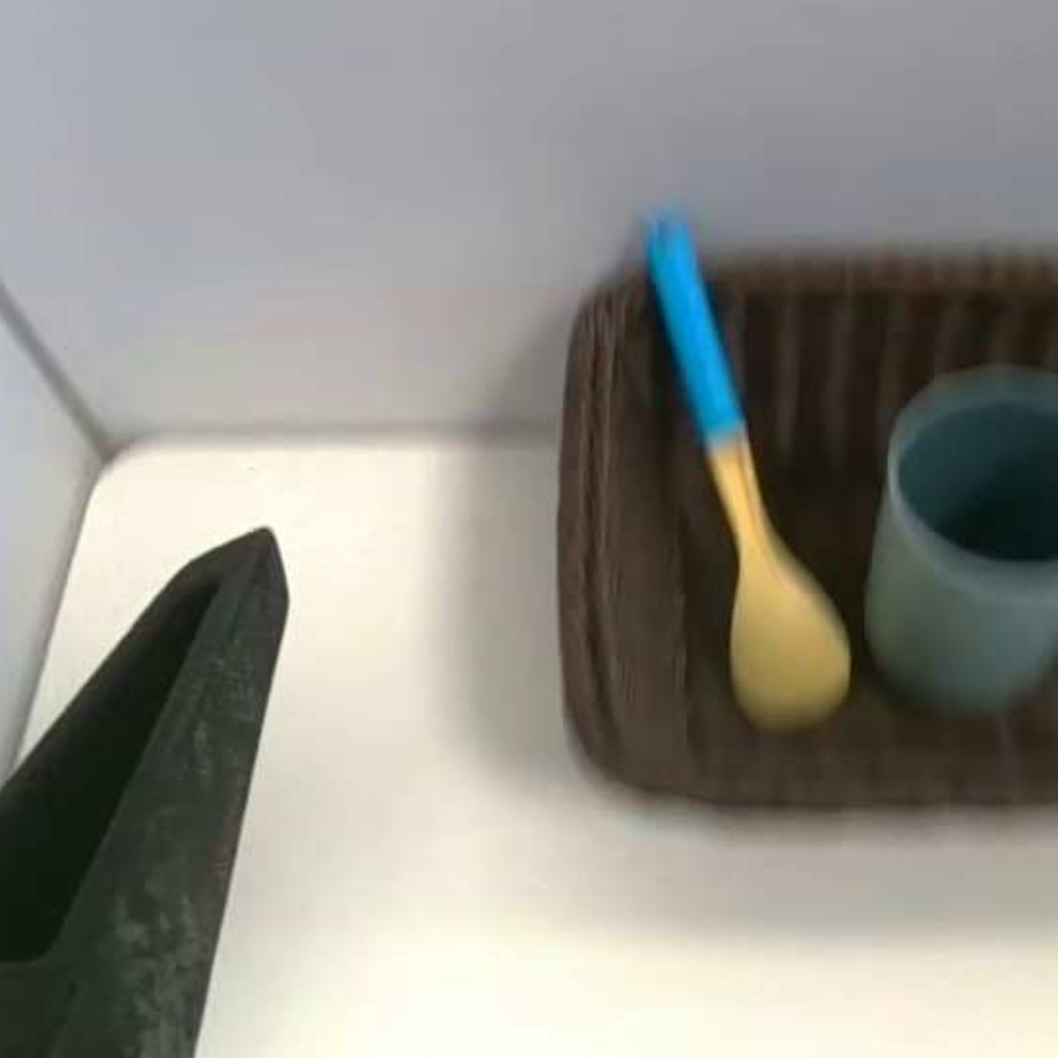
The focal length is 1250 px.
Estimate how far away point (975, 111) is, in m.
0.384
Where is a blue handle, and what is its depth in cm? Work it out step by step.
Location: (689, 322)
Endpoints: (657, 215), (724, 437)
Apparent size = √((724 - 657)² + (437 - 215)²) = 232 px
True size ≈ 8.0 cm
Distance from the camera = focal length × true size / apparent size = 1250 × 8.0 / 232 = 43.1 cm
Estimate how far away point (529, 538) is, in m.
0.520
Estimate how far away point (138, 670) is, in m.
0.100
